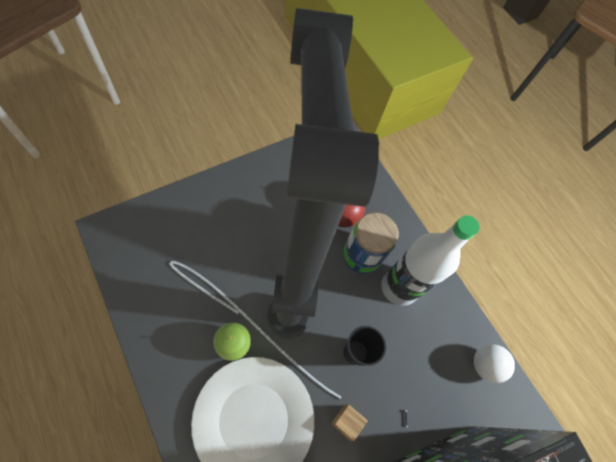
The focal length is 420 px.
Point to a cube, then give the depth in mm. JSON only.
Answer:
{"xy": [349, 423], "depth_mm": 703}

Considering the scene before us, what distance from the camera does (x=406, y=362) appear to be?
79.2cm

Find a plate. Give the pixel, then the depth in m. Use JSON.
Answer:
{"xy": [253, 414], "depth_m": 0.724}

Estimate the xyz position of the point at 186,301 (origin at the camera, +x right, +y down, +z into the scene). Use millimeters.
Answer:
(-230, 132, 792)

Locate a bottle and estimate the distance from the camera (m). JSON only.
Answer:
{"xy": [427, 262], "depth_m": 0.655}

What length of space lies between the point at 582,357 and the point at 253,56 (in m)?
1.79

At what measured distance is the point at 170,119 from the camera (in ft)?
5.71

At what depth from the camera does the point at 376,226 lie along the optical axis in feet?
2.48

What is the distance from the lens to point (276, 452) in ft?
2.31

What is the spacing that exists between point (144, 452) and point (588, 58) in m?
2.58

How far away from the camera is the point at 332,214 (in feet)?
1.22

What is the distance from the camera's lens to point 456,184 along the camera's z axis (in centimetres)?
176.2

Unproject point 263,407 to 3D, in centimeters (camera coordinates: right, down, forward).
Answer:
(-7.7, 30.6, 73.0)

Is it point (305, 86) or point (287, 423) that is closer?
point (305, 86)

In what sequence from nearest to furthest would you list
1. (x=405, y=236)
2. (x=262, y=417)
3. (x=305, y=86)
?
(x=305, y=86)
(x=262, y=417)
(x=405, y=236)

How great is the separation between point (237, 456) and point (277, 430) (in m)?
0.08

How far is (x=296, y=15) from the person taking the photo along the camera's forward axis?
18.17 inches

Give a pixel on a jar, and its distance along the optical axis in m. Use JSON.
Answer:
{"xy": [369, 243], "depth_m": 0.743}

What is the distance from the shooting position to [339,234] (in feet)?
2.90

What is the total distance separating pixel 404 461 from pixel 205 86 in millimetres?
1631
